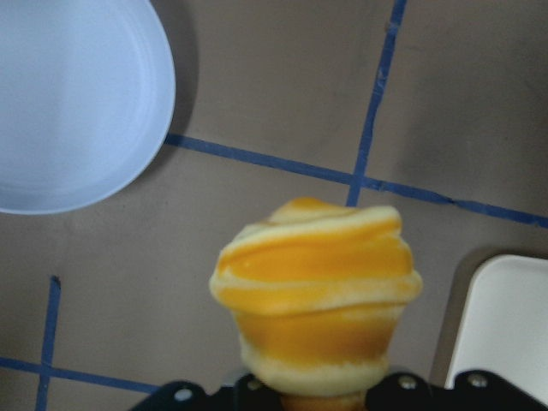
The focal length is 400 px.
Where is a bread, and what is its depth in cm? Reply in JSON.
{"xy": [317, 290], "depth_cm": 11.3}
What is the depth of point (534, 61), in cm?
34.6
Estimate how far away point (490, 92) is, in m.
0.35
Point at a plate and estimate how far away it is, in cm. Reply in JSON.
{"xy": [77, 103], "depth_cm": 33.1}
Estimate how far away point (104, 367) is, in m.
0.38
